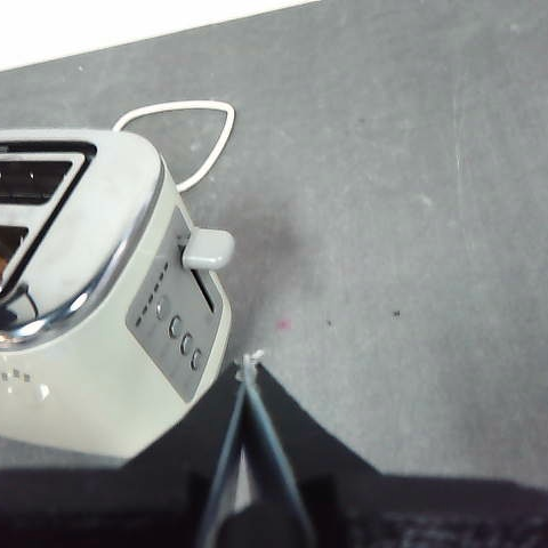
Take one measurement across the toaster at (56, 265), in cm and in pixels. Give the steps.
Actual size ≈ 21.0 cm
Edge pixels: (56, 130), (56, 446)
Size in pixels = 446 − 130 = 316 px
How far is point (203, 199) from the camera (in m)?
0.522
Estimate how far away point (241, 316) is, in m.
0.428
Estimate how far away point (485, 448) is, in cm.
32.9
